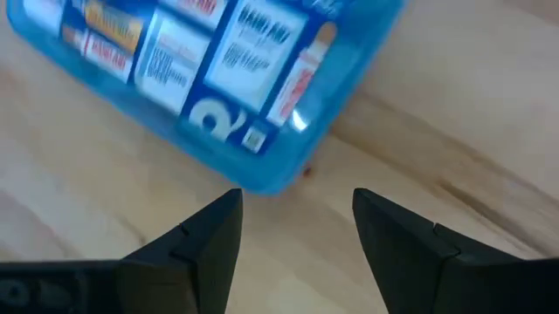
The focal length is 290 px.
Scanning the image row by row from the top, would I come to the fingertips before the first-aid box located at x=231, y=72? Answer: No.
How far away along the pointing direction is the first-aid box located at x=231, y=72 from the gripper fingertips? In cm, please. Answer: The first-aid box located at x=231, y=72 is 1.2 cm ahead.
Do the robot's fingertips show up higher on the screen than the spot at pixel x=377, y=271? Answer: Yes.
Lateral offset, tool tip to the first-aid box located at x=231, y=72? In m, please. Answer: From here, 0.028 m left.
